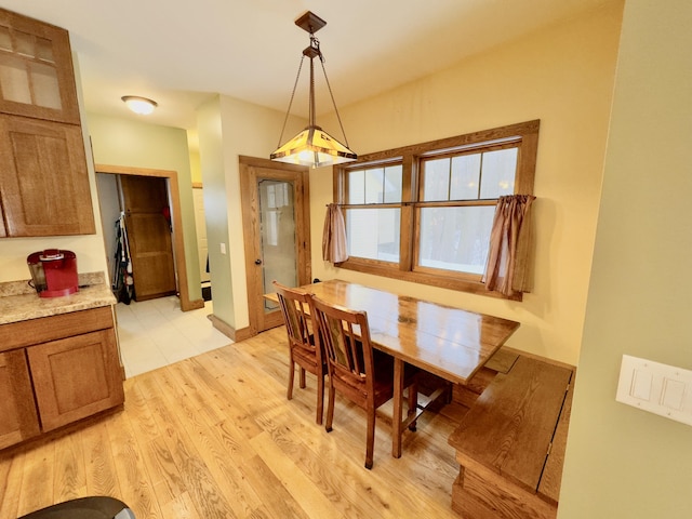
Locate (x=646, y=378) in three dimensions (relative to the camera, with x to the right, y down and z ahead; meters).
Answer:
(0.70, 0.28, 0.65)

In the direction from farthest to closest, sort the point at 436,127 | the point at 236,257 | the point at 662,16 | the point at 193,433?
the point at 236,257
the point at 436,127
the point at 193,433
the point at 662,16

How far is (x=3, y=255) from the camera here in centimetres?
199

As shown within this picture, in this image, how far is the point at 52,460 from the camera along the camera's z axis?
5.70 ft

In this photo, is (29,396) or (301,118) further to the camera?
(301,118)

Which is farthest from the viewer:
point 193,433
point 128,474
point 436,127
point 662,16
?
point 436,127

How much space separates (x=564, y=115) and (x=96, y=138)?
4.76 meters

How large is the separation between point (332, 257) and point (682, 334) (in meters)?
3.01

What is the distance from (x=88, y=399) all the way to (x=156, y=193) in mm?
3897

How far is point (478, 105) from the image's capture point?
225 cm

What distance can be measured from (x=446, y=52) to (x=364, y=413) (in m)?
2.89

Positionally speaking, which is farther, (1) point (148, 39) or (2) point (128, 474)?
(1) point (148, 39)

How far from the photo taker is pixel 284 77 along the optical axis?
102 inches

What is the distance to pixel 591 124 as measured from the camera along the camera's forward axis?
1778 mm

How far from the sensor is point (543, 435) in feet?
4.57

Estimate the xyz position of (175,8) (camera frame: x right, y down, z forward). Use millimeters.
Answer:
(-1055, -1557, 1725)

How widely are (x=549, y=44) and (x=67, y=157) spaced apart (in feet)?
11.3

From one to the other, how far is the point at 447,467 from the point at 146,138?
4.80 m

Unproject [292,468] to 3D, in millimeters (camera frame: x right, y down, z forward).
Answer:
(-322, 1258, 1675)

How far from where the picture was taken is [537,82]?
1.96 meters

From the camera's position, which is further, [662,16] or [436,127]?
[436,127]

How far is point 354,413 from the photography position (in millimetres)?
2143

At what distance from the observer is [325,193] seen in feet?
11.9
